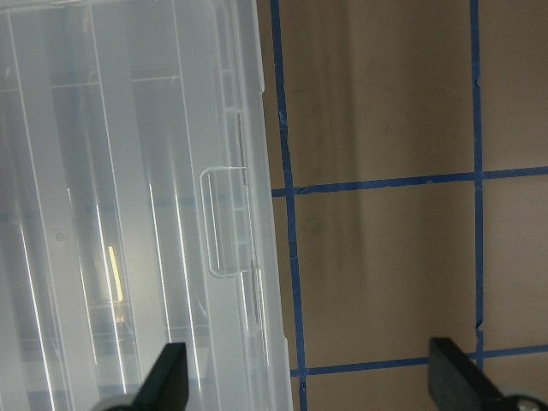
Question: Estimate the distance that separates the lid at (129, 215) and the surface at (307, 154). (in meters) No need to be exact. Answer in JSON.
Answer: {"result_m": 0.22}

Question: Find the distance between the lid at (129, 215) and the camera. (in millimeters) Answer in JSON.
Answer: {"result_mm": 461}

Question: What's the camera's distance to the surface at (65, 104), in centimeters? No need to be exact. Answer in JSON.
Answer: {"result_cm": 44}

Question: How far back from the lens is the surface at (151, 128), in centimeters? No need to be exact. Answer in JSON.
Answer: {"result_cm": 45}

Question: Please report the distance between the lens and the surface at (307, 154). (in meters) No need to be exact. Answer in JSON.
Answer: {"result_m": 0.48}

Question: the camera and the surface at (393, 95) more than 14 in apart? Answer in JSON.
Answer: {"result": true}

